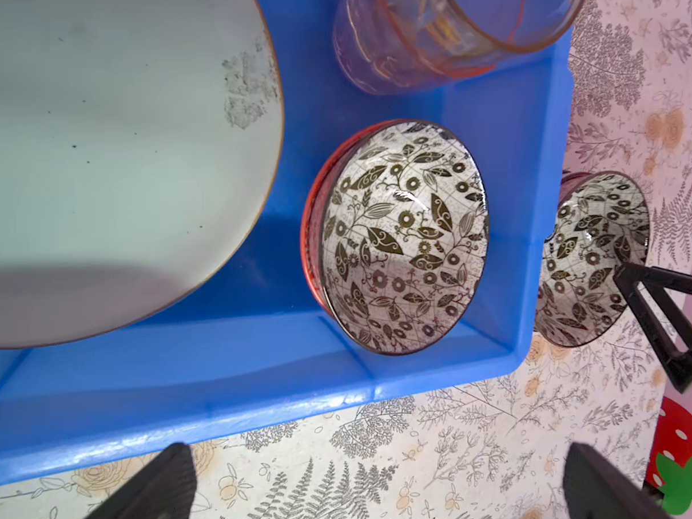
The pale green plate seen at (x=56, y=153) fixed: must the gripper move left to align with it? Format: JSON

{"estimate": true}

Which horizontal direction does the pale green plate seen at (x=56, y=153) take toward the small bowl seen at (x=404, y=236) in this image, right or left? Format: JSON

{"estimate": "right"}

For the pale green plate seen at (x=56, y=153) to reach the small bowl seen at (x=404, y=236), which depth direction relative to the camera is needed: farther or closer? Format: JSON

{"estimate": "farther"}

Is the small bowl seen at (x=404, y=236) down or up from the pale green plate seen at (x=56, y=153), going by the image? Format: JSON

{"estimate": "down"}

